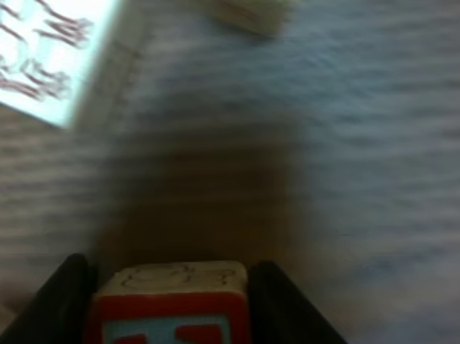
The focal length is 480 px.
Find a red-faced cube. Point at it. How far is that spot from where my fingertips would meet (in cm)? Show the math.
Where the fingertips would meet: at (185, 283), depth ≈ 9.5 cm
Red-faced cube: at (169, 311), depth ≈ 7.3 cm
Forward = object depth - fingertip depth = 7.3 - 9.5 = -2.2 cm
Right of the fingertips ≈ -0.2 cm
Down from the fingertips ≈ -0.4 cm
Total distance = sqrt(forward^2 + right^2 + down^2) = sqrt((-2.2)^2 + (-0.2)^2 + (-0.4)^2) = 2.2 cm
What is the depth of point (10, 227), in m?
0.12
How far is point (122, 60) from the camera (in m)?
0.11
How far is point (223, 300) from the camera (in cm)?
7.4
